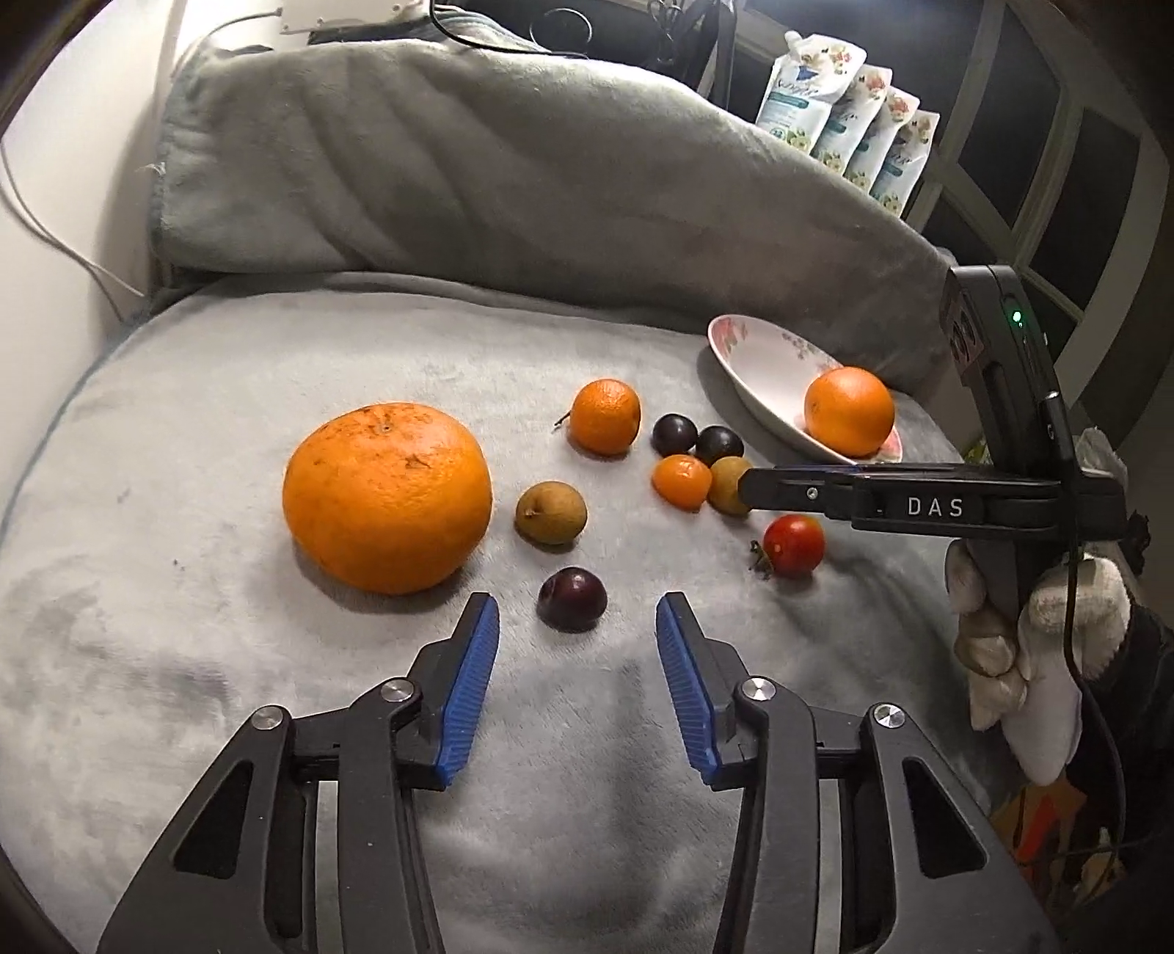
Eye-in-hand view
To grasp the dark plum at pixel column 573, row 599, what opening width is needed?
2 cm, roughly.
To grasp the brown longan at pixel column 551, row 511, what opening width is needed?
3 cm, roughly.
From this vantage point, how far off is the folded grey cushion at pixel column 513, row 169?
24 cm from the camera.
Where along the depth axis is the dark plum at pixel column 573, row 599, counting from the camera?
Roughly 15 cm.
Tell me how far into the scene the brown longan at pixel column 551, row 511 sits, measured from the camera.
Roughly 17 cm.
